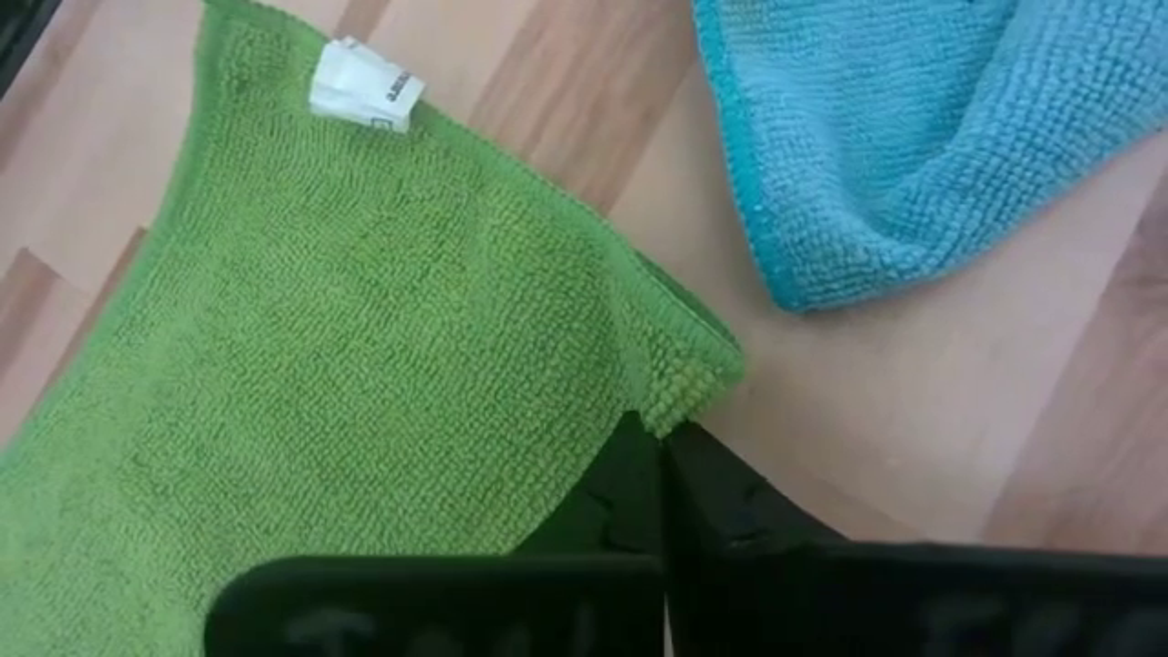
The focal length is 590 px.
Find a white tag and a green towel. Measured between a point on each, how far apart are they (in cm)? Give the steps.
White tag: pixel (367, 92), depth ≈ 13.4 cm
Green towel: pixel (387, 334), depth ≈ 13.6 cm
Offset across the image ≈ 5.5 cm
Depth offset = 13.6 - 13.4 = 0.2 cm
Straight-line distance = sqrt(offset across the image^2 + depth offset^2) = sqrt(5.5^2 + 0.2^2) = 5.5 cm
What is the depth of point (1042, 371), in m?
0.099
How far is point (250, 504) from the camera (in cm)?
13.9
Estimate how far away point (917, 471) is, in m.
0.101
